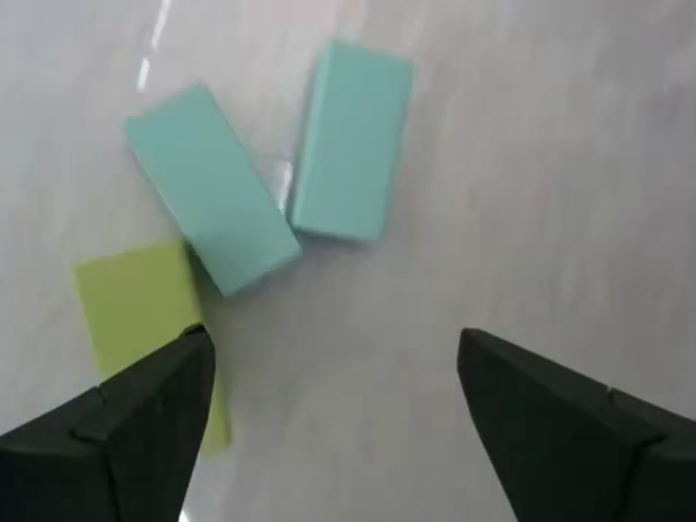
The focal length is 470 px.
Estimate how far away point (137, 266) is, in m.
0.127
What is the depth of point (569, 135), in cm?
18.0
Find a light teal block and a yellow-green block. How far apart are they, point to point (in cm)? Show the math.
Light teal block: pixel (187, 150), depth ≈ 13.9 cm
Yellow-green block: pixel (137, 290), depth ≈ 12.7 cm
Difference in the image plane ≈ 4.2 cm
Depth difference = 13.9 - 12.7 = 1.2 cm
Total distance = √(difference in the image plane² + depth difference²) = √(4.2² + 1.2²) = 4.4 cm
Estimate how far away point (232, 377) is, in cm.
16.1
